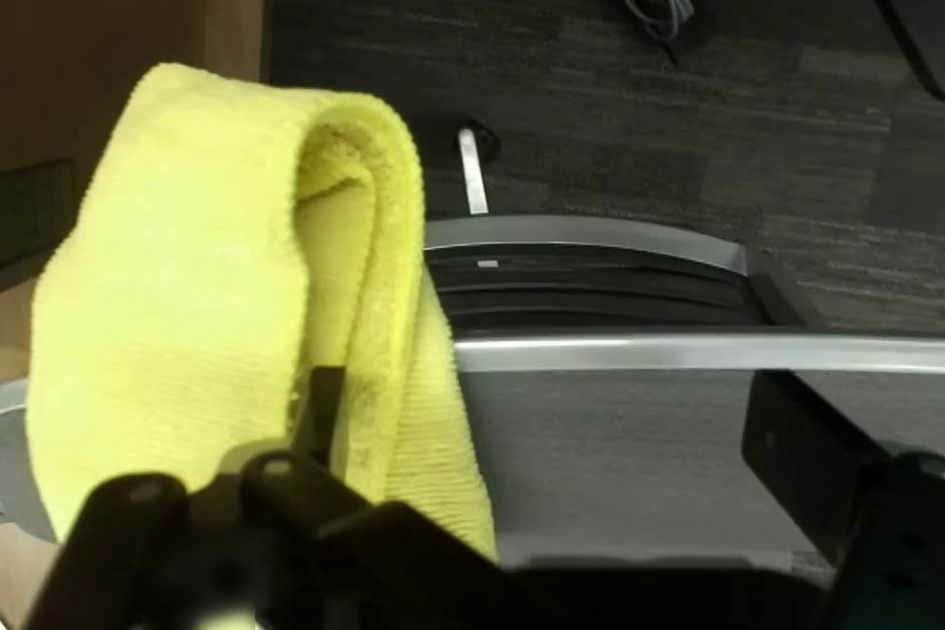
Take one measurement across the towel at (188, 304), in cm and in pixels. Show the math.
Actual size ≈ 9.9 cm
Edges: (34, 298), (443, 315)
Apparent size = √((443 − 34)² + (315 − 298)²) = 409 px
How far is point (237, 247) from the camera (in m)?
0.161
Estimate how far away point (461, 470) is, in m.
0.176
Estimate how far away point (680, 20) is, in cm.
83.3
